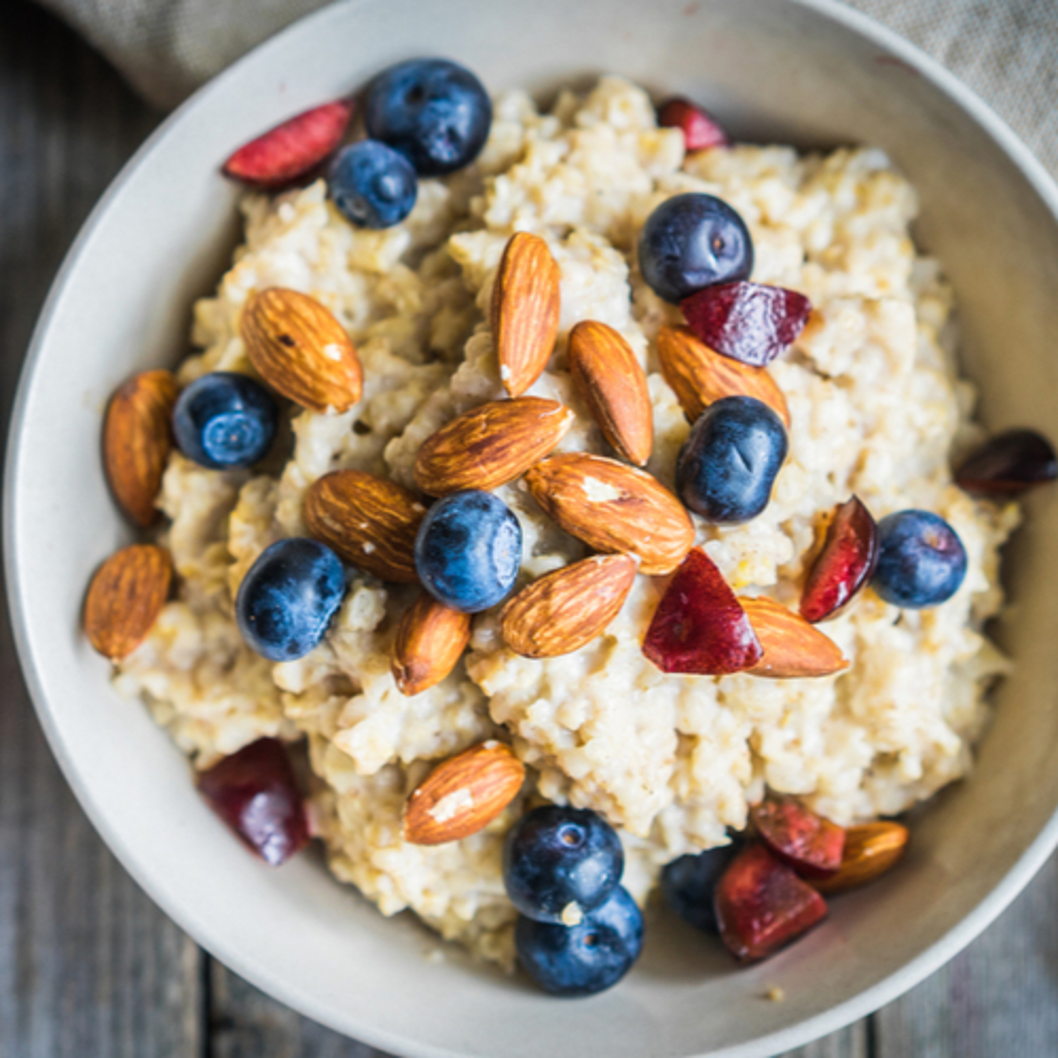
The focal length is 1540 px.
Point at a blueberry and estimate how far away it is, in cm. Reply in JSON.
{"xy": [582, 949], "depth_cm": 20.8}
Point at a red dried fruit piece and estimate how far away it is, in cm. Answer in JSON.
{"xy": [290, 147], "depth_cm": 22.0}
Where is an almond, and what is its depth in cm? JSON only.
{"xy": [614, 508], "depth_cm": 19.3}
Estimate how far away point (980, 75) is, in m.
0.234
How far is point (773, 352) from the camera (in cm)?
20.9
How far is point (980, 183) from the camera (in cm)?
22.0
